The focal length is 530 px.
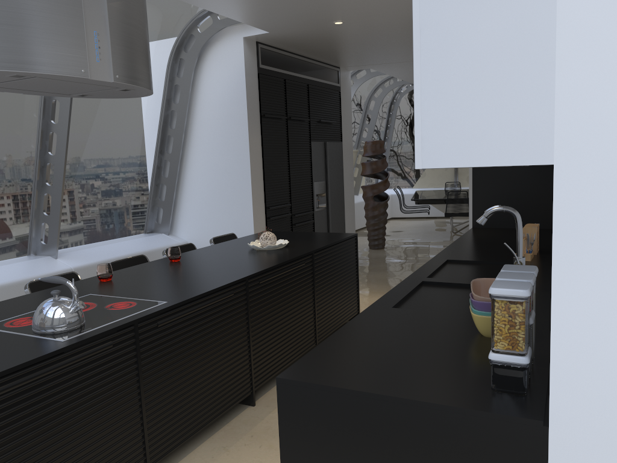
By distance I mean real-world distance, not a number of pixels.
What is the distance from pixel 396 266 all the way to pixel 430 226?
173 inches

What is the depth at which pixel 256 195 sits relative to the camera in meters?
6.09

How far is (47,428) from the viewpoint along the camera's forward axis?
2.09 m

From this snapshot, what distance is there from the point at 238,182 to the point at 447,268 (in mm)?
3262

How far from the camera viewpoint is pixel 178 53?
611 cm

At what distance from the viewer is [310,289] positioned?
416 centimetres

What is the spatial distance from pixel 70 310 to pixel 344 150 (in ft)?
20.6

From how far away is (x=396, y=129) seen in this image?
1307 centimetres

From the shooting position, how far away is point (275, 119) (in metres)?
6.39

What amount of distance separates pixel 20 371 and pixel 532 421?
1.75 meters

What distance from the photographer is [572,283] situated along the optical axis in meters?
1.33

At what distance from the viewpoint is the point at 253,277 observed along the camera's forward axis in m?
3.41

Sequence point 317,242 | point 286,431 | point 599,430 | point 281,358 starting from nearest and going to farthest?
point 599,430, point 286,431, point 281,358, point 317,242

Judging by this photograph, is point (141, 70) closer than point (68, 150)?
Yes

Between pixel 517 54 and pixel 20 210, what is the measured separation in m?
4.94

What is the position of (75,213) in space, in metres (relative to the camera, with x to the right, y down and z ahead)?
(-2.45, -0.19, 5.60)

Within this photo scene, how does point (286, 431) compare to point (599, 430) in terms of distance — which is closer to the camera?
point (599, 430)

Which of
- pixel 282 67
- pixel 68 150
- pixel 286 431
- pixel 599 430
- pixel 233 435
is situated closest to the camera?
pixel 599 430

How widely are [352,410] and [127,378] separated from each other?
49.9 inches

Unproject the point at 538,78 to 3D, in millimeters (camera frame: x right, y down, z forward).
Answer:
(556, -368, 1289)

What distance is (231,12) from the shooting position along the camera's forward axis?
15.8 feet

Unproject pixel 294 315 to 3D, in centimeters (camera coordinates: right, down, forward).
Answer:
(-10, 62, 393)

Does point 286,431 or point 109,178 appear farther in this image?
point 109,178
